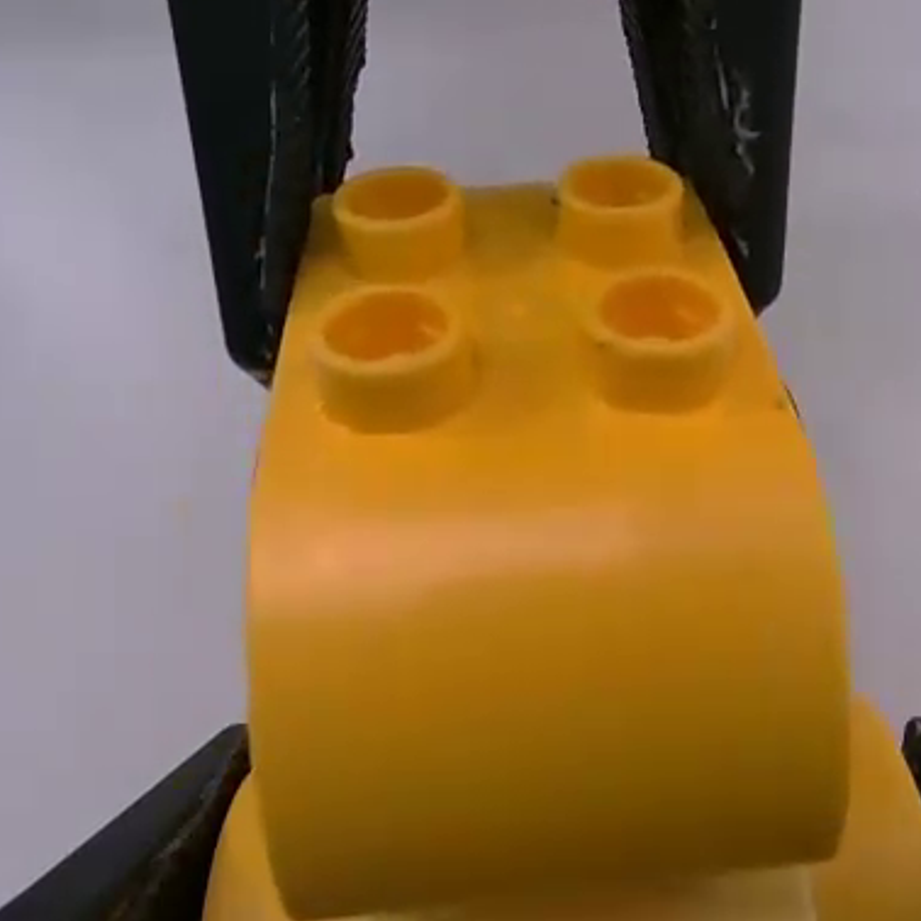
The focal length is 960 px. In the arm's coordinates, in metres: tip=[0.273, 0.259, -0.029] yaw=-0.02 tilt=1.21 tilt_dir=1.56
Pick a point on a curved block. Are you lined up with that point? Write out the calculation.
Curved block: at (546, 642)
Going straight down, the gripper lands at: (592, 780)
Offset right in the image: about -0.002 m
Offset up in the image: about -0.012 m (measured parallel to the ground, though from here the point appears above the landing spot)
Image right, in the arm's axes = (cos(yaw), sin(yaw)) = (cos(-0.02), sin(-0.02)) = (1.000, -0.020)
Image up, in the arm's axes = (-sin(yaw), cos(yaw)) = (0.020, 1.000)
Move = offset right * image right + offset up * image up = -0.002 * (1.000, -0.020) + (-0.012) * (0.020, 1.000) = (-0.002, -0.012) m
Goal = tip + move = (0.273, 0.259) + (-0.002, -0.012) = (0.271, 0.247) m
Length of the move = sqrt((-0.002)^2 + (-0.012)^2) = 0.012 m
Lined up (within 0.02 m)? 0.012 < 0.02, so yes
